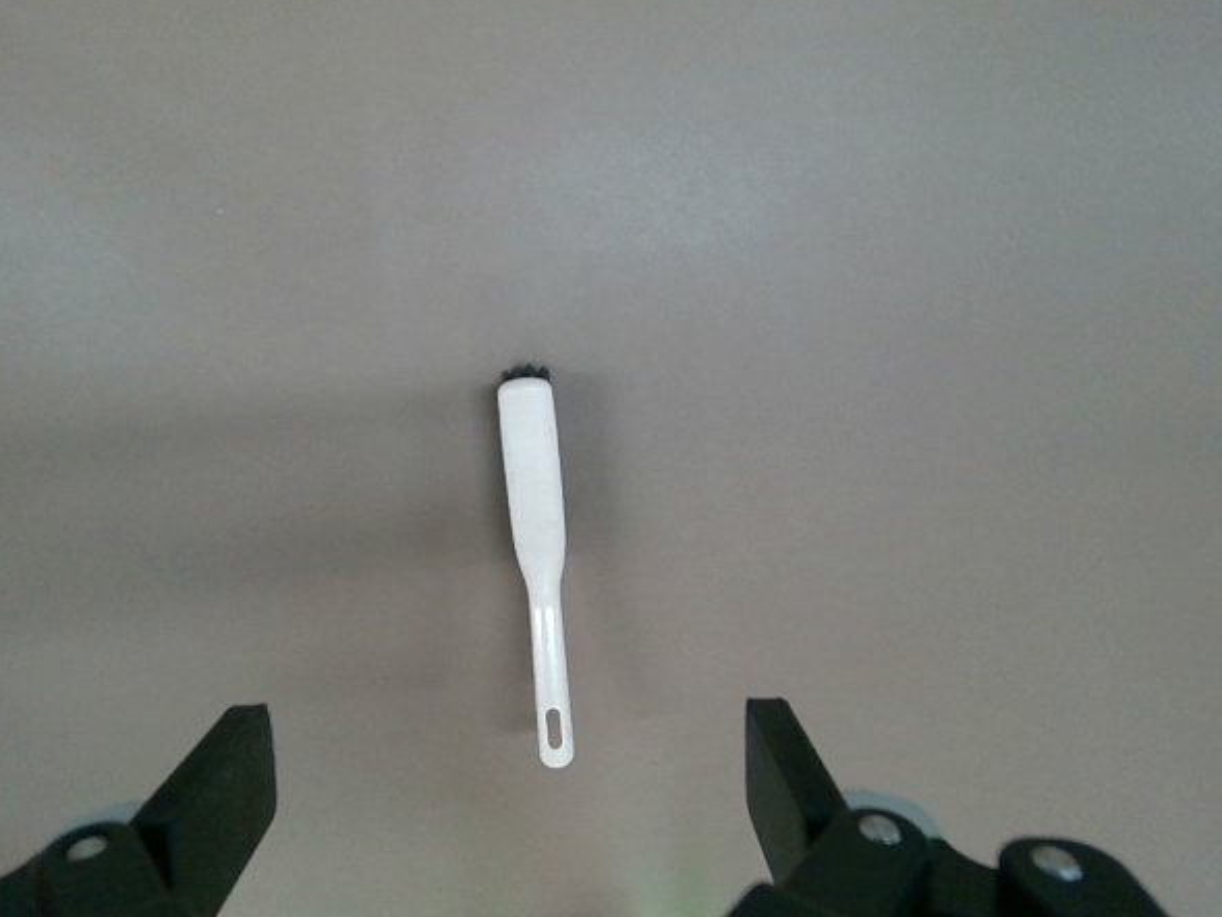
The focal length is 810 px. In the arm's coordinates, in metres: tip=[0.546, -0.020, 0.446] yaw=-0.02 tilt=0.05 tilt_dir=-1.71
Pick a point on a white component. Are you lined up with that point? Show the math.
White component: at (528, 420)
Spot straight below the gripper: (545, 414)
Gap right in the picture ~ -0.012 m
Gap up in the picture ~ -0.004 m
Picture right, in the arm's axes = (cos(yaw), sin(yaw)) = (cos(-0.02), sin(-0.02)) = (1.000, -0.020)
Picture up, in the arm's axes = (-sin(yaw), cos(yaw)) = (0.020, 1.000)
Move = gap right * picture right + gap up * picture up = -0.012 * (1.000, -0.020) + (-0.004) * (0.020, 1.000) = (-0.012, -0.004) m
Goal = tip + move = (0.546, -0.020) + (-0.012, -0.004) = (0.534, -0.024) m
Distance to move = sqrt((-0.012)**2 + (-0.004)**2) = 0.013 m
Lined up (within 0.02 m)? 0.013 < 0.02, so yes
